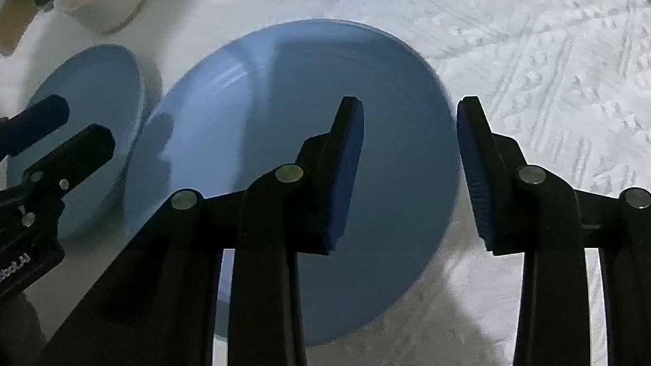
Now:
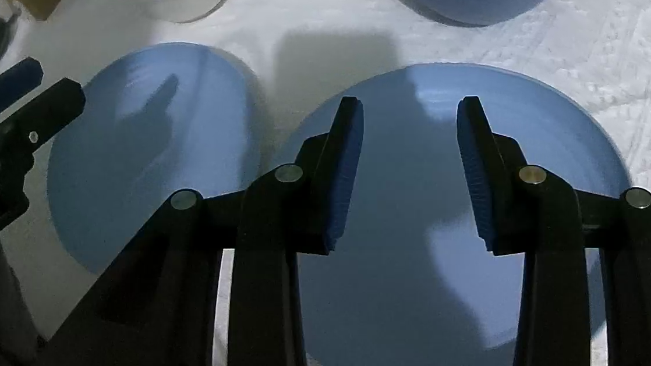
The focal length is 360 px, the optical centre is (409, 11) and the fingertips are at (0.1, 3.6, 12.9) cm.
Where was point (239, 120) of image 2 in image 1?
[137, 105]
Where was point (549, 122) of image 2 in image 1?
[380, 67]
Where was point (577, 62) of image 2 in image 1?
[442, 9]
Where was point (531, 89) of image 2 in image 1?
[364, 36]
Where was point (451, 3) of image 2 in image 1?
out of view
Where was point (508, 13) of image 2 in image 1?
out of view
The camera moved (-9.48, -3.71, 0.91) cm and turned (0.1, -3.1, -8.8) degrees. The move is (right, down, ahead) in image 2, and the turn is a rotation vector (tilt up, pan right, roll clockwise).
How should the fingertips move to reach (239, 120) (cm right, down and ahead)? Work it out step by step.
In image 1: (137, 105)
Lens distortion: too large to triangulate
Depth by eye ≈ 21.5 cm
Right of the camera ≈ -11.4 cm
Down from the camera ≈ 7.3 cm
Offset = (right, down, depth) − fingertips = (-11.4, 7.3, 21.5) − (0.1, 3.6, 12.9) = (-11.5, 3.7, 8.6) cm
If I closed now, would that point be between the fingertips? no
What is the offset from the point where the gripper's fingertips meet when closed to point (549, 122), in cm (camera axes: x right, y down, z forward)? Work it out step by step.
In image 1: (380, 67)
Lens distortion: too large to triangulate
Depth by eye ≈ 20.2 cm
Right of the camera ≈ 8.6 cm
Down from the camera ≈ 6.9 cm
Offset = (right, down, depth) − fingertips = (8.6, 6.9, 20.2) − (0.1, 3.6, 12.9) = (8.5, 3.3, 7.3) cm
If I closed now, would that point be between the fingertips? no
